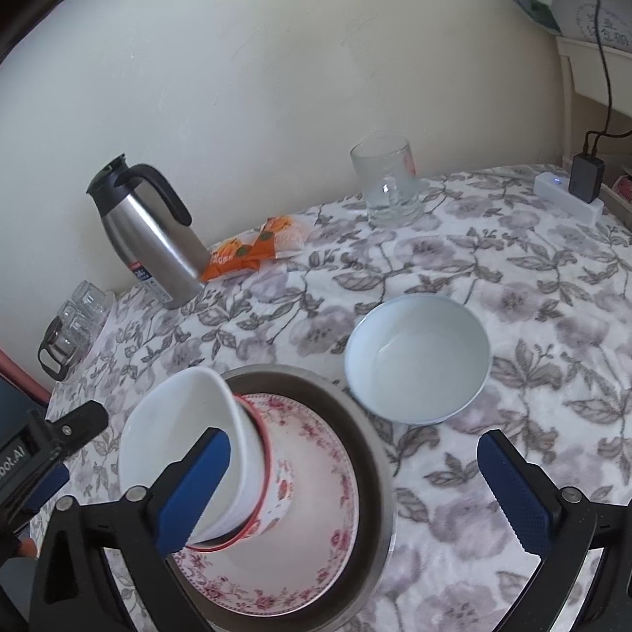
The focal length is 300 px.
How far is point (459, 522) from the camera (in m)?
0.187
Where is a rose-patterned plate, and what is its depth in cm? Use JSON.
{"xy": [279, 571], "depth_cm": 16.9}
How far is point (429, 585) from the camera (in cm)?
16.3
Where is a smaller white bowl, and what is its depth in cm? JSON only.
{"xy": [419, 354], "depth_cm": 25.1}
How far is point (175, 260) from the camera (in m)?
0.400
